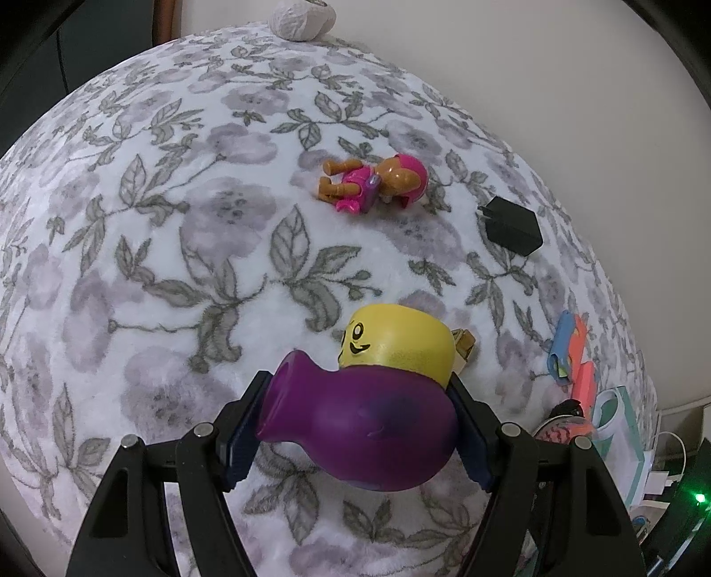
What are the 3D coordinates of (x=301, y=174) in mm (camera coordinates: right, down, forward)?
(-39, -97, 184)

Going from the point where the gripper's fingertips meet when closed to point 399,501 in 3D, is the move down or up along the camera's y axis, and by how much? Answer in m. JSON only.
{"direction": "down", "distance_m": 0.082}

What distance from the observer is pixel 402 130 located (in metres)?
0.241

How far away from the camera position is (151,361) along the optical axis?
11.6 centimetres

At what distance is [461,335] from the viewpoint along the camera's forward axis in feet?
0.510

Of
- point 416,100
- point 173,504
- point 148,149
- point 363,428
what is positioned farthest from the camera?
point 416,100

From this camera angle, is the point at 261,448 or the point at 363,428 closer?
the point at 363,428

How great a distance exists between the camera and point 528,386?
0.183 meters

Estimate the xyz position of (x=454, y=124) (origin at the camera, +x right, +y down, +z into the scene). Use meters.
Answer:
(0.133, -0.238, 0.286)

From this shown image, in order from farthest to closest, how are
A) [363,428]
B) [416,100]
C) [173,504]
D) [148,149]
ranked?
[416,100]
[148,149]
[173,504]
[363,428]

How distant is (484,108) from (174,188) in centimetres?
44.1

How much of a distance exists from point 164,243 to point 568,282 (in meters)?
0.387

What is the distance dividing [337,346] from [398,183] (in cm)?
11.3

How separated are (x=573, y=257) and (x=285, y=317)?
0.360 m

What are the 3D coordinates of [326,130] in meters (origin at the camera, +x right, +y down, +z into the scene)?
(-0.025, -0.158, 0.210)

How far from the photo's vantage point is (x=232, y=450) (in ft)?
0.208

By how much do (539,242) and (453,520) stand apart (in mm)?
241

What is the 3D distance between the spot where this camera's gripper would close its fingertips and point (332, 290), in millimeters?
54

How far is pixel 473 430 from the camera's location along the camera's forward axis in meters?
0.072

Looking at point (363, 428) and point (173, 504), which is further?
point (173, 504)

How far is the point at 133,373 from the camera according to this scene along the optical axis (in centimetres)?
11.0

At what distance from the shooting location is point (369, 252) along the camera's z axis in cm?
17.7

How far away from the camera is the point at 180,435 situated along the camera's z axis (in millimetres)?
110

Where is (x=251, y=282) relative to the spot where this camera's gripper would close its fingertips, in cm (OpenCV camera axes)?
(-5.8, -4.7, 1.7)

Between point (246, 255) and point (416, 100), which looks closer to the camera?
point (246, 255)

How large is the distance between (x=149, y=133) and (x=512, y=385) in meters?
0.378

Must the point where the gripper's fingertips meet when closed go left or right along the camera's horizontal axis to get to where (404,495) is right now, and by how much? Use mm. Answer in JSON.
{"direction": "right", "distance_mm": 30}
